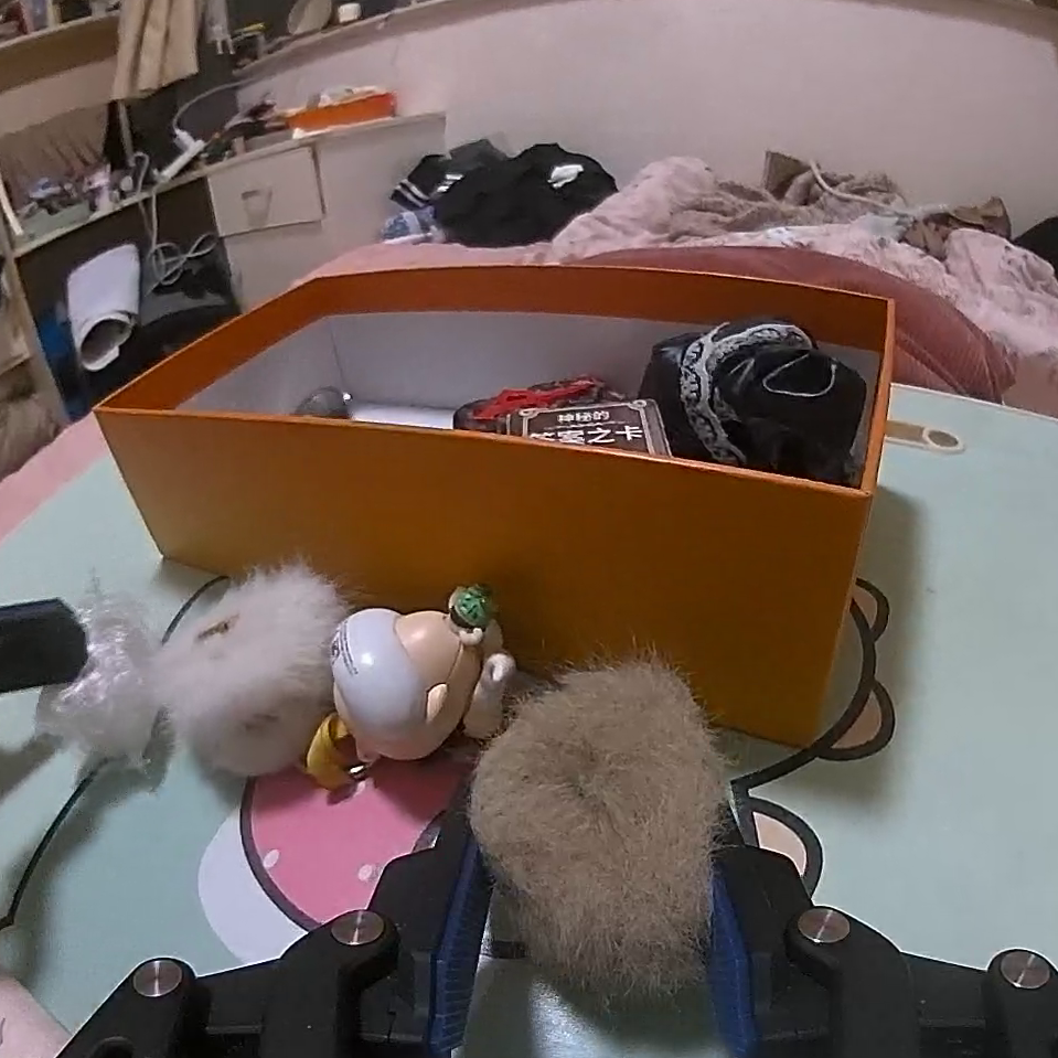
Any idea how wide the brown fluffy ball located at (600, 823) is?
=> 0.036 m.
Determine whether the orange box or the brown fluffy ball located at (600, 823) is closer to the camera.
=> The brown fluffy ball.
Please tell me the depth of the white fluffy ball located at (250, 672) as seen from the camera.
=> 0.135 m.
